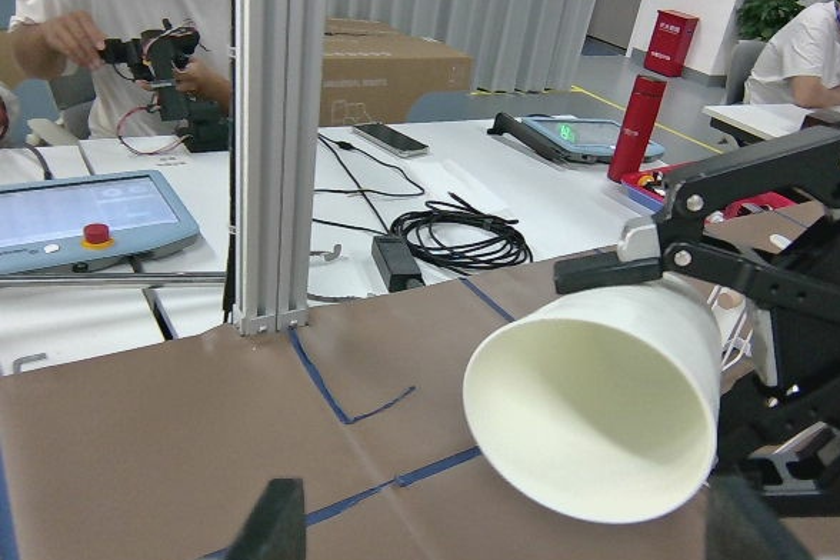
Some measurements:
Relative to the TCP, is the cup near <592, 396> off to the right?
Yes.
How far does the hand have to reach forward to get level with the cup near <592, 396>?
0.09 m.
